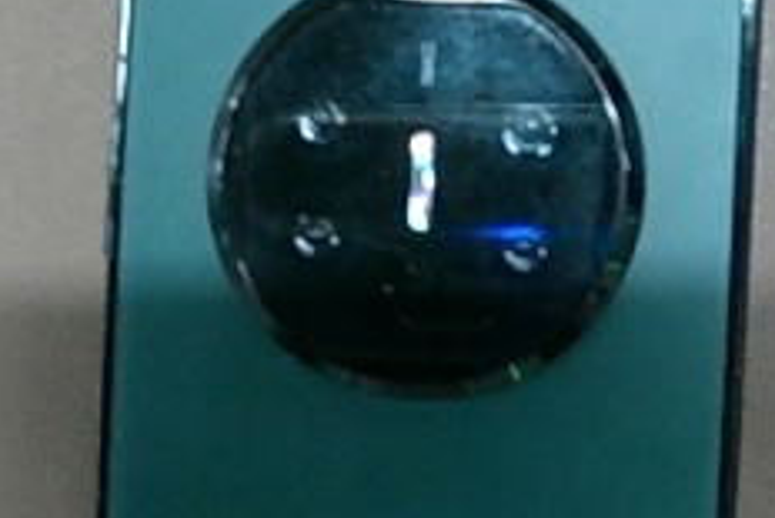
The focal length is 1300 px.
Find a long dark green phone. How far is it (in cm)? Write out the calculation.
Pixel: (432, 158)
Edges: (107, 425), (731, 449)
Apparent size = √((731 − 107)² + (449 − 425)²) = 624 px
Actual size ≈ 6.8 cm
Distance = focal length × actual size ÷ apparent size = 1300 × 6.8 ÷ 624 = 14.2 cm
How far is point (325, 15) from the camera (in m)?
0.140
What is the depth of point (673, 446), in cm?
14.0
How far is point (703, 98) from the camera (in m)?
0.140
